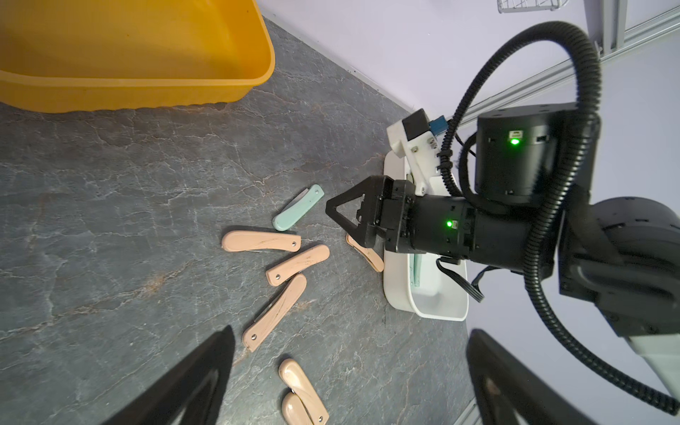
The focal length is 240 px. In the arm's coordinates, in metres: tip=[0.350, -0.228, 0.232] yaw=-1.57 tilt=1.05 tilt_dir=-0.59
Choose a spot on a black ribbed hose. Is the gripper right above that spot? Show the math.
Black ribbed hose: pixel (582, 54)
Where the gripper would land: (195, 316)
Error right in the picture ≈ 0.072 m
Error up in the picture ≈ 0.123 m
Picture right, in the arm's axes = (cos(yaw), sin(yaw)) = (cos(-1.57), sin(-1.57)) = (0.001, -1.000)
Picture up, in the arm's axes = (-sin(yaw), cos(yaw)) = (1.000, 0.001)
Move = error right × picture right + error up × picture up = 0.072 × (0.001, -1.000) + 0.123 × (1.000, 0.001) = (0.123, -0.072) m
New position = tip + move = (0.350, -0.228) + (0.123, -0.072) = (0.473, -0.300) m
Distance to move = √(0.123² + (-0.072)²) = 0.143 m
Lined up (within 0.02 m)? 0.143 ≥ 0.02, so no
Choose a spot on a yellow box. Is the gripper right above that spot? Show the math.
Yellow box: pixel (90, 55)
Where the gripper would land: (195, 316)
Error right in the picture ≈ -0.127 m
Error up in the picture ≈ 0.216 m
Picture right, in the arm's axes = (cos(yaw), sin(yaw)) = (cos(-1.57), sin(-1.57)) = (0.001, -1.000)
Picture up, in the arm's axes = (-sin(yaw), cos(yaw)) = (1.000, 0.001)
Move = error right × picture right + error up × picture up = -0.127 × (0.001, -1.000) + 0.216 × (1.000, 0.001) = (0.216, 0.127) m
New position = tip + move = (0.350, -0.228) + (0.216, 0.127) = (0.566, -0.101) m
Distance to move = √(0.216² + 0.127²) = 0.251 m
Lined up (within 0.02 m)? 0.251 ≥ 0.02, so no
